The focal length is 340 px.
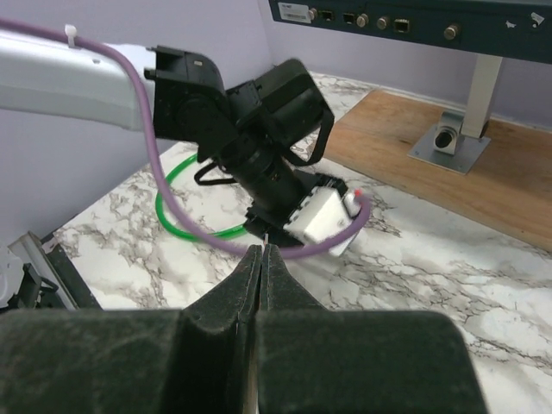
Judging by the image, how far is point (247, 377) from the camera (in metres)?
0.06

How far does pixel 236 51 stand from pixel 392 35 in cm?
63.8

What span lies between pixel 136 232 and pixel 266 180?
0.38 metres

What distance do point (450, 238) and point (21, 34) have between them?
0.52 m

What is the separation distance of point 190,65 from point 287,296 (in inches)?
10.34

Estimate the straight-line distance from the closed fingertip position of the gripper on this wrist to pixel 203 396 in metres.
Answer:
0.10

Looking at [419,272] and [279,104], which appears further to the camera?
[419,272]

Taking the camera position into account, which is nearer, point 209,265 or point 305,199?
point 305,199

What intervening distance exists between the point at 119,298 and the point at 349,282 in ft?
1.19

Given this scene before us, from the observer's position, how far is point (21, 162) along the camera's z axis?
638 mm

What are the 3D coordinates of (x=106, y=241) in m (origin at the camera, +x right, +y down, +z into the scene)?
(-0.321, 0.062, 0.630)

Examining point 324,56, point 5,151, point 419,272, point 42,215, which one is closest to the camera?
point 419,272

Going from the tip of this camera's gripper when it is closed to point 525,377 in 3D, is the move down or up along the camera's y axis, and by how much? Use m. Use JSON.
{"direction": "down", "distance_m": 0.158}

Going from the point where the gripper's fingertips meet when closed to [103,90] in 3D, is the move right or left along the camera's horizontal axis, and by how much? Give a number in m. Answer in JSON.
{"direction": "left", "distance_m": 0.130}

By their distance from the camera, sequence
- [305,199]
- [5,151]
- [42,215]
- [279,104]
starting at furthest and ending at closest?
1. [42,215]
2. [5,151]
3. [305,199]
4. [279,104]

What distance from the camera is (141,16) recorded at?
0.68 m

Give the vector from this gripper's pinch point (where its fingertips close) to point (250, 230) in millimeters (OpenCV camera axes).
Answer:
(-29, 8, 283)

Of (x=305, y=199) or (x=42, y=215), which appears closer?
(x=305, y=199)

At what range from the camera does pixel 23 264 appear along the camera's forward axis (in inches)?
17.36

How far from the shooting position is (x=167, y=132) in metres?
0.29

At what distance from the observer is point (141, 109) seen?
10.50 inches

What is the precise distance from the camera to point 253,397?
7.1 cm

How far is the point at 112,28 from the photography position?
653 mm

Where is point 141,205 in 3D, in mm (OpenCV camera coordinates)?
(-273, -6, 677)

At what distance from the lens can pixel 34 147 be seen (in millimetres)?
643

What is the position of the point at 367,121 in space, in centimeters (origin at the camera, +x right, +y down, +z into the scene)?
(17.8, -17.4, 67.2)

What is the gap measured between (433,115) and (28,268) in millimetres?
710
